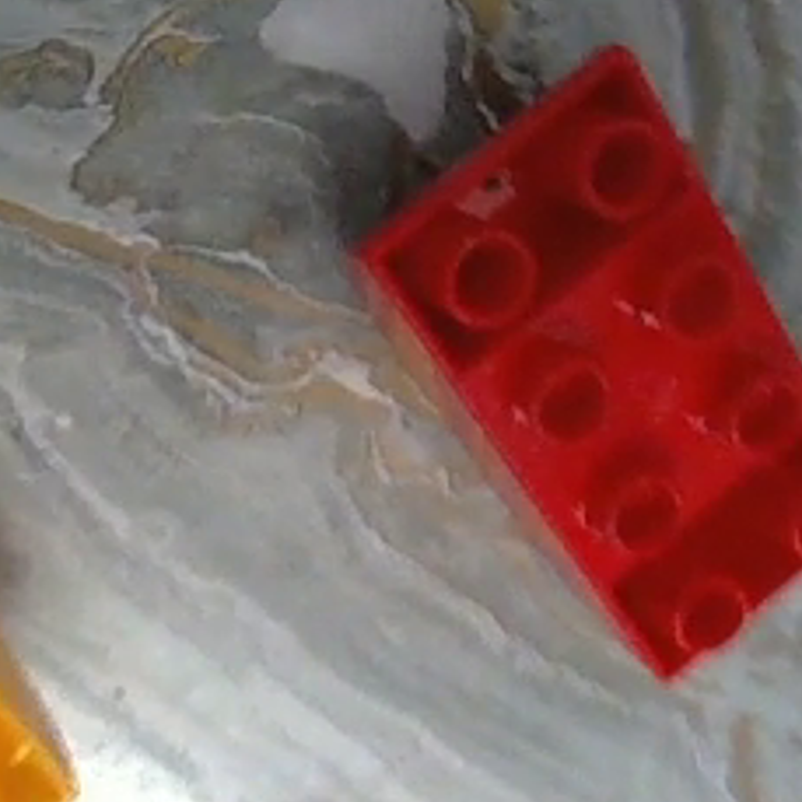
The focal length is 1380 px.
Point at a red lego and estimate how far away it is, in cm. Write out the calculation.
Pixel: (569, 281)
Edges: (503, 464), (755, 282)
Size in the image = sqrt((755 - 503)**2 + (464 - 282)**2) = 311 px
Physical size ~ 3.1 cm
Distance = focal length * physical size / size in the image = 1380 * 3.1 / 311 = 13.8 cm
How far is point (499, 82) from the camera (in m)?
0.14
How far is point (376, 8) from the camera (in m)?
0.14
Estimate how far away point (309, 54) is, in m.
0.14
